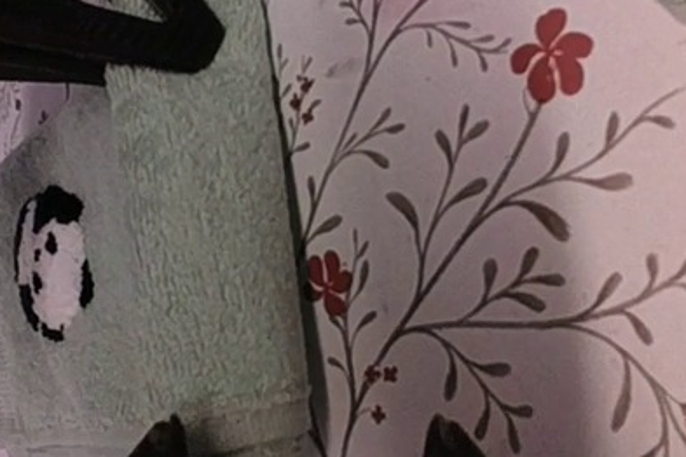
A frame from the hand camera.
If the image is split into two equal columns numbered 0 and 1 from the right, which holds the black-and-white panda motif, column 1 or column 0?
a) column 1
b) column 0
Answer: a
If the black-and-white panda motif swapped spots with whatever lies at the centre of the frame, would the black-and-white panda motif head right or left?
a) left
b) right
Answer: b
